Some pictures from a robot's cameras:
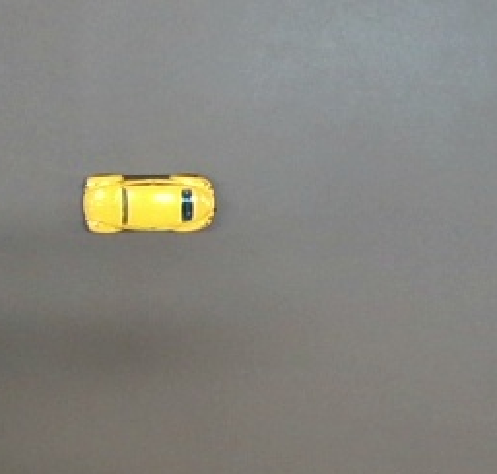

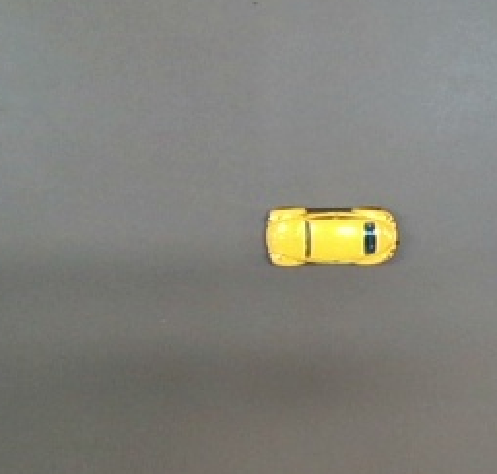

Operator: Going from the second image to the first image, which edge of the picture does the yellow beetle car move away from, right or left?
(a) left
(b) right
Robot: b
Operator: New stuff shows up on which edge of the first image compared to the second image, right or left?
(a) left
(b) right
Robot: b
